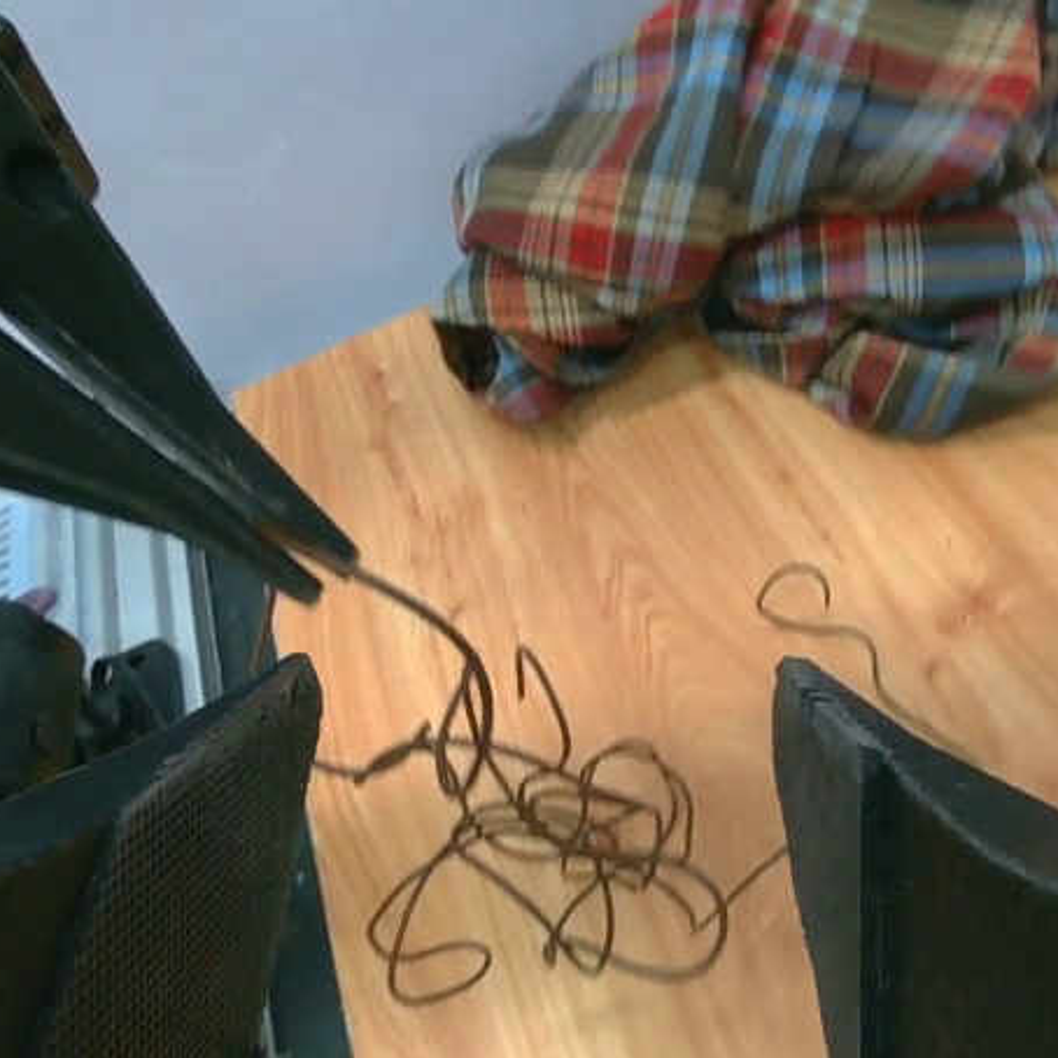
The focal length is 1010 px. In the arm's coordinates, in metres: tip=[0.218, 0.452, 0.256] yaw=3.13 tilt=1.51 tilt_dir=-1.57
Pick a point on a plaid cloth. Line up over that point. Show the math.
Plaid cloth: pixel (772, 180)
Spot straight below the gripper: (726, 1029)
Offset right in the picture: about 0.056 m
Offset up in the picture: about 0.308 m
Picture right, in the arm's axes = (cos(yaw), sin(yaw)) = (cos(3.13), sin(3.13)) = (-1.000, 0.012)
Picture up, in the arm's axes = (-sin(yaw), cos(yaw)) = (-0.012, -1.000)
Move = offset right * picture right + offset up * picture up = 0.056 * (-1.000, 0.012) + 0.308 * (-0.012, -1.000) = (-0.060, -0.307) m
Goal = tip + move = (0.218, 0.452) + (-0.060, -0.307) = (0.158, 0.145) m
Distance to move = sqrt((-0.060)^2 + (-0.307)^2) = 0.313 m
Lined up before moving (within 0.02 m)? 0.313 >= 0.02, so no
